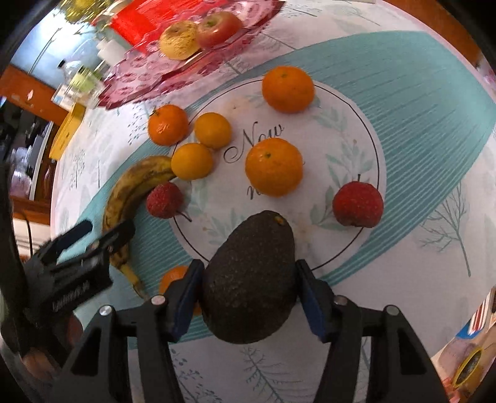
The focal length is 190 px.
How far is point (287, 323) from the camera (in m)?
0.12
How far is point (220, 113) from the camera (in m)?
0.17
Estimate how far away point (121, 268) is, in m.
0.16
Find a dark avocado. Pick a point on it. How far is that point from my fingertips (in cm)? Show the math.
Where the fingertips would meet: at (250, 265), depth: about 12.9 cm
Dark avocado: at (251, 279), depth: about 8.8 cm
Ahead = object depth - fingertip depth = 8.8 - 12.9 = -4.1 cm
Right of the fingertips: about 0.0 cm
Down from the fingertips: about -0.5 cm
Total distance = sqrt(ahead^2 + right^2 + down^2) = sqrt((-4.1)^2 + 0.0^2 + (-0.5)^2) = 4.1 cm
